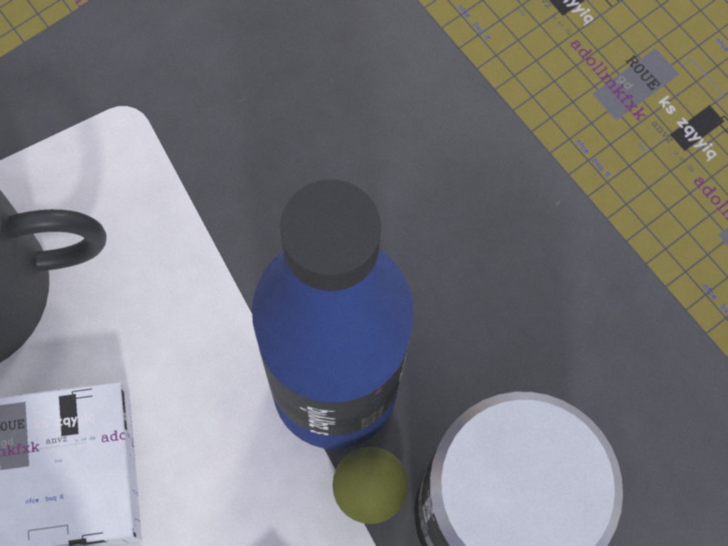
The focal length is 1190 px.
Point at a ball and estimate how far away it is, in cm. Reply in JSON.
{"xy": [370, 485], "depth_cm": 52.4}
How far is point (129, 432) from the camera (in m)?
0.55
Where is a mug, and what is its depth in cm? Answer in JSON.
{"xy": [35, 264], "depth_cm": 55.9}
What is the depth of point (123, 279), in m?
0.59
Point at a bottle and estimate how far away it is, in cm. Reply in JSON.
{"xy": [333, 318], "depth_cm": 39.1}
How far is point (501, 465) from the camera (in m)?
0.45
